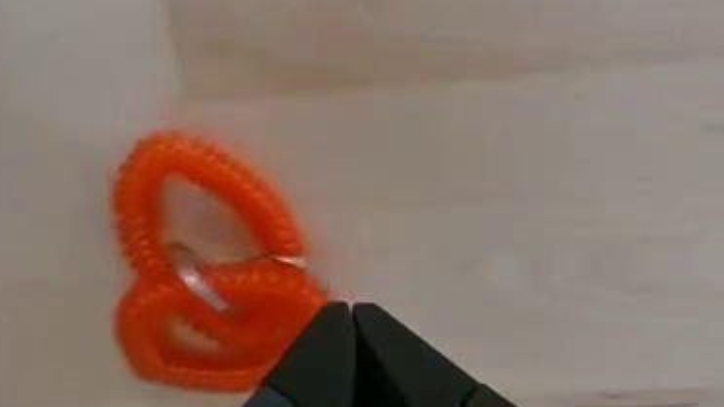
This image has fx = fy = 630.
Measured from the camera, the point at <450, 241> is 17.1 centimeters away.
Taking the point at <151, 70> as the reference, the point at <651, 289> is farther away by 2.7 centimeters.
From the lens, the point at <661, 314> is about 18.1 centimeters away.
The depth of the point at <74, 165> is 15.9 centimeters.
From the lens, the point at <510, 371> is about 18.7 centimeters away.
